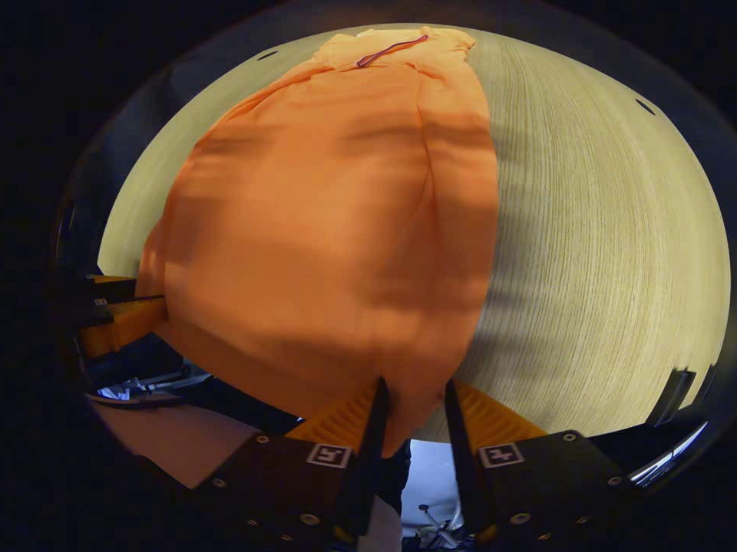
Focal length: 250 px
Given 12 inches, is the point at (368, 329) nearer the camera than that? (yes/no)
yes

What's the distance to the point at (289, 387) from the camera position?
5.8 inches

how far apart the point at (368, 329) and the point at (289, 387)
3.0 inches

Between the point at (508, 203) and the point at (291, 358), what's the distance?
7.0 inches

